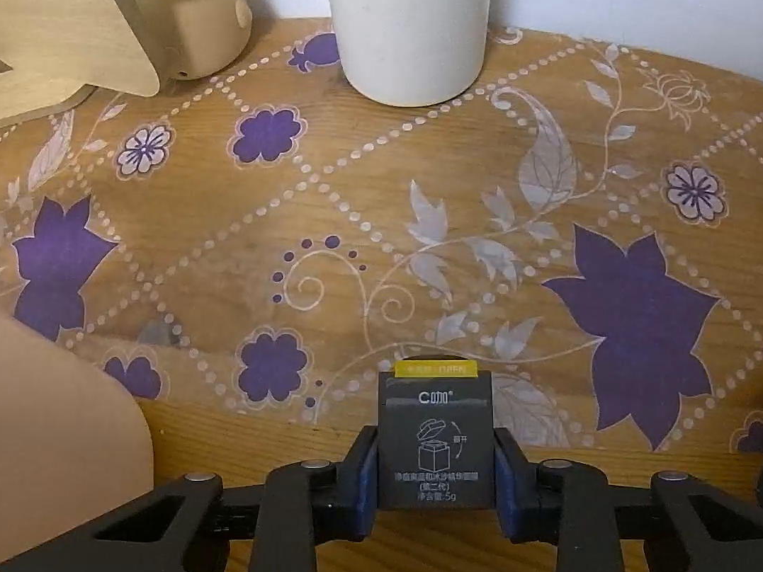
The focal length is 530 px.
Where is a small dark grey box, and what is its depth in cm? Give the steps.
Position in the image: (436, 424)
Opposite edges: (436, 377), (436, 507)
Span in pixels = 507 − 377 = 130 px
Physical span ≈ 3.4 cm
Distance = focal length × physical span ÷ span in pixels = 530 × 3.4 ÷ 130 = 13.9 cm
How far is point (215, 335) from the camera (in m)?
0.180
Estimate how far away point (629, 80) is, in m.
0.222
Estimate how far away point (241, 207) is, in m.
0.197
